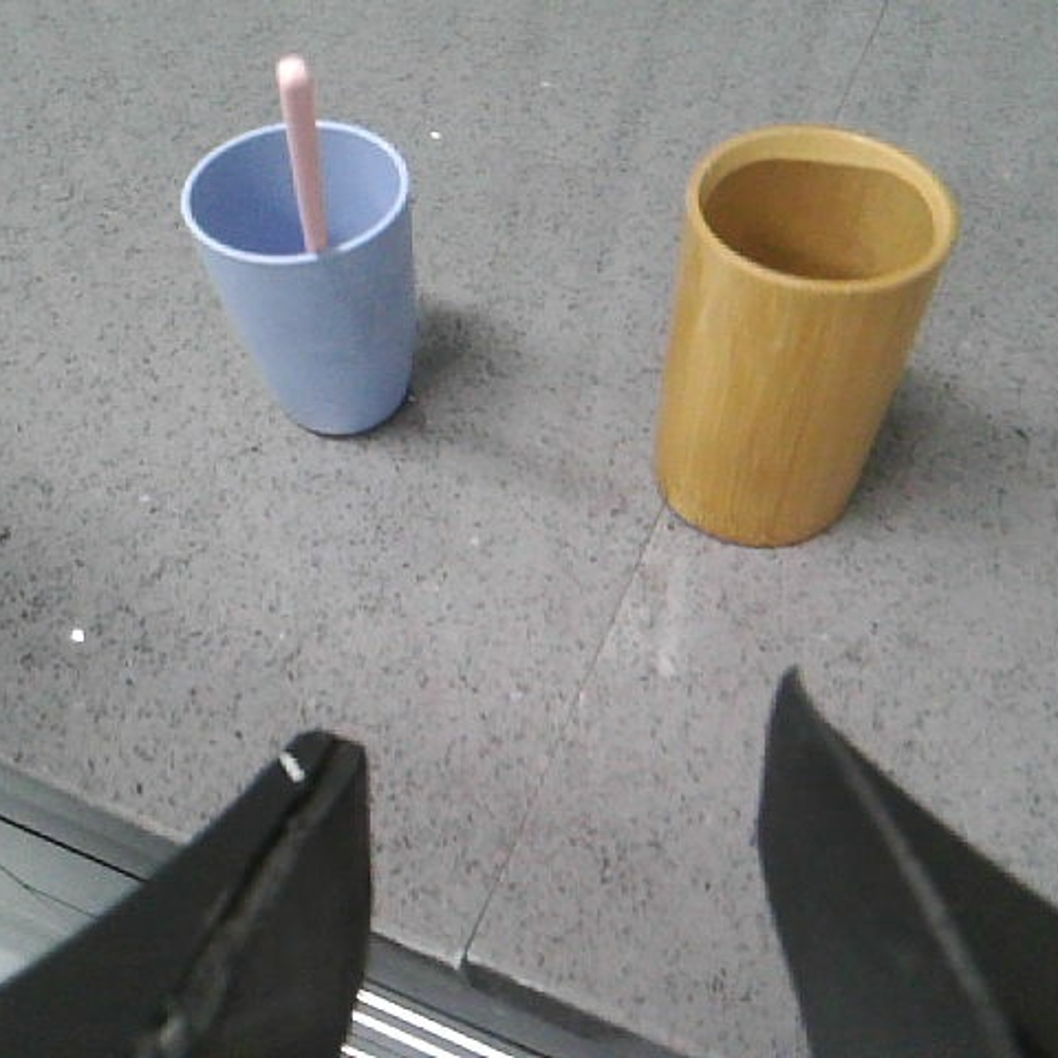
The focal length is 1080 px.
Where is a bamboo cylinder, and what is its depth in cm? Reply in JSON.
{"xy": [821, 230], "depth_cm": 37.8}
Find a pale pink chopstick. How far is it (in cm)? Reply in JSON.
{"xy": [292, 76], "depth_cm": 25.8}
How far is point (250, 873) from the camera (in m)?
0.084
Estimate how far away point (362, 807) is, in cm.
11.3
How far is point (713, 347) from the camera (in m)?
0.343
